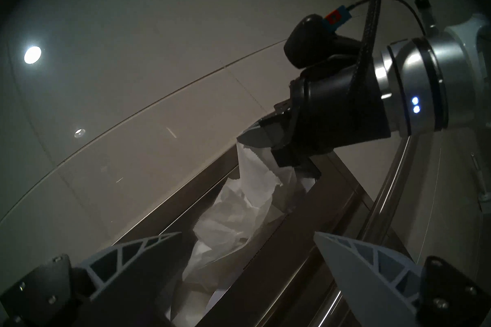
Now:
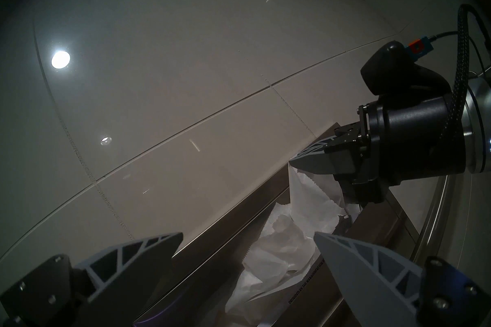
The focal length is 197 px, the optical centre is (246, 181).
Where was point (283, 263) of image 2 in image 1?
[231, 232]
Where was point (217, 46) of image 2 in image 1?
[172, 31]
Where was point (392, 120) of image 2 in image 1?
[311, 91]
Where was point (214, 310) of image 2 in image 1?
[172, 279]
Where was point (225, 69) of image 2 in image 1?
[179, 53]
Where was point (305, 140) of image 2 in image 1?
[259, 119]
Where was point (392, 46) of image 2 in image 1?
[308, 19]
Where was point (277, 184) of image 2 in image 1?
[230, 161]
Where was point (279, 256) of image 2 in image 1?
[227, 224]
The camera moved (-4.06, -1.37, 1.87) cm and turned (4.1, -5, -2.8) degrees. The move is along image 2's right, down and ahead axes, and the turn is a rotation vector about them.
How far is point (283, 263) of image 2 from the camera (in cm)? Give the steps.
In image 1: (231, 232)
Lens distortion: small
Without the rotation = (231, 232) rotated by (-4.1, 5, 2.8) degrees = (245, 247)
Disparity in x = 245 − 283 = -38 px
Pixels from centre = 245 − 246 = -1 px
Depth = (focal length × move right − pixels from centre × move ahead) / disparity = (197 × (-4.06) − (-1) × 1.87) / (-38) = (-799.82 − (-1.87)) / (-38) = -797.95 / (-38) = 21.0 cm
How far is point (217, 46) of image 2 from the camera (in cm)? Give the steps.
In image 1: (172, 31)
Lens distortion: too large to triangulate
Estimated depth ≈ 32.2 cm
